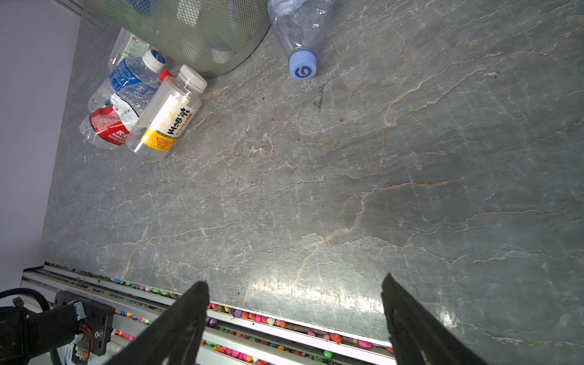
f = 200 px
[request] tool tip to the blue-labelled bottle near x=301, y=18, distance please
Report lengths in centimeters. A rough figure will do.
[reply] 28 cm
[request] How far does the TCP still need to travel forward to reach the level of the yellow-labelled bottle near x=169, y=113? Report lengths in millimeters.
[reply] 255 mm
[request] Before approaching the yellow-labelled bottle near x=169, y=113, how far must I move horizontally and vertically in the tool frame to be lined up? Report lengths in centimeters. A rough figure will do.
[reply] Left: 19 cm / up: 3 cm
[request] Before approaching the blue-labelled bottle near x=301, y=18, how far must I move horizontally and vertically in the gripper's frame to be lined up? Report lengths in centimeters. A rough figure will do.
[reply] Right: 1 cm / up: 14 cm
